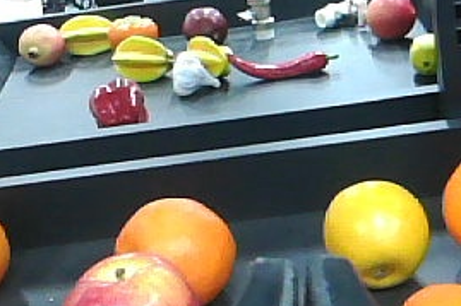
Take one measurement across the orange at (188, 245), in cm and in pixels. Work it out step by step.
True size ~ 9.1 cm
Edge pixels: (134, 214), (231, 271)
Size in pixels = sqrt((231 - 134)**2 + (271 - 214)**2) = 113 px
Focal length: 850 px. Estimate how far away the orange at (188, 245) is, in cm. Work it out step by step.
Distance = focal length * true size / size in pixels = 850 * 9.1 / 113 = 68.5 cm
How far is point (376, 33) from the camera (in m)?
1.39
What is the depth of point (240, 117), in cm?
91.9
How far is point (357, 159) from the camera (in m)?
0.82
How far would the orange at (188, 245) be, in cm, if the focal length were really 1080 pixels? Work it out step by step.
Distance = focal length * true size / size in pixels = 1080 * 9.1 / 113 = 87.0 cm
